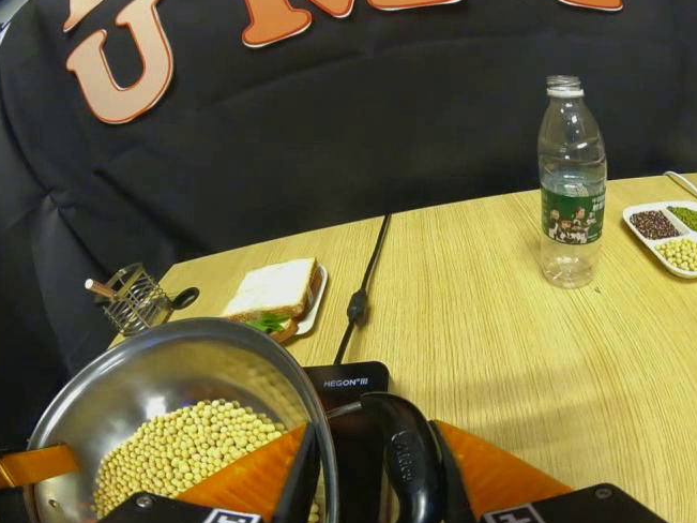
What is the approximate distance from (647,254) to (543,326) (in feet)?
0.589

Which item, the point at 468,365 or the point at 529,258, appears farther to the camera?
the point at 529,258

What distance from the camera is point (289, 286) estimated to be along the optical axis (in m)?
0.366

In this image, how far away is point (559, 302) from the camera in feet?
0.921

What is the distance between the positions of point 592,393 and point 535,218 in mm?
297

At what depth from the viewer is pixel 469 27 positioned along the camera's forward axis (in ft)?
1.263

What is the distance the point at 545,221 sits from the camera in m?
0.285

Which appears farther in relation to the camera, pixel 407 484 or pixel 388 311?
pixel 388 311

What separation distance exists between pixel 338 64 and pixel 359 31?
0.072 metres

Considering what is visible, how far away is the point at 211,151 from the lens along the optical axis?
1.796 ft

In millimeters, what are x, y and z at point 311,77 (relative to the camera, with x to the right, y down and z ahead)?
(-63, -329, 468)

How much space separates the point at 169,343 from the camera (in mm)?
211

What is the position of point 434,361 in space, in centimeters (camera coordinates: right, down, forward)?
(7.3, 9.7, 27.5)

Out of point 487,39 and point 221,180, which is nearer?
point 487,39

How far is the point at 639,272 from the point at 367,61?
19.25 inches

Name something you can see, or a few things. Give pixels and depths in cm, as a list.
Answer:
- wooden counter (622, 368): 19.5 cm

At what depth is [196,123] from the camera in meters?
0.515

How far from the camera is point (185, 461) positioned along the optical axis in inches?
6.53
